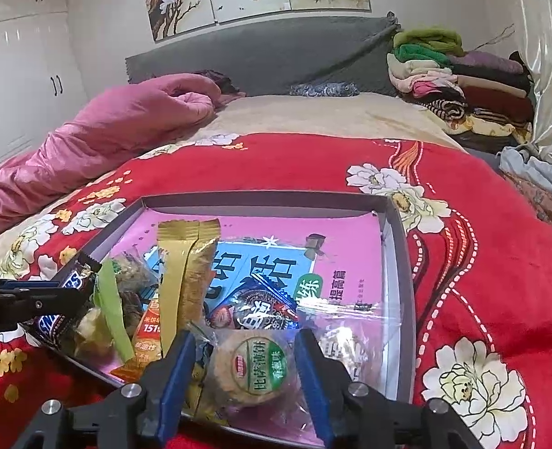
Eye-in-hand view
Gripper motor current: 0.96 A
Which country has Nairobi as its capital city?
Nairobi is the capital city of Kenya.
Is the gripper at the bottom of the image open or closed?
It is open.
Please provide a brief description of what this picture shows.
The picture shows a tray holding a book and several packaged snacks on a red floral bedspread, with black gripper fingers in the foreground and a pink quilt and a stack of folded textiles behind.
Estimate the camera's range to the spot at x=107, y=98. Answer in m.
0.673 m
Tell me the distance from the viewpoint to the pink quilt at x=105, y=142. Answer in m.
0.663 m
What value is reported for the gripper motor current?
0.96 A
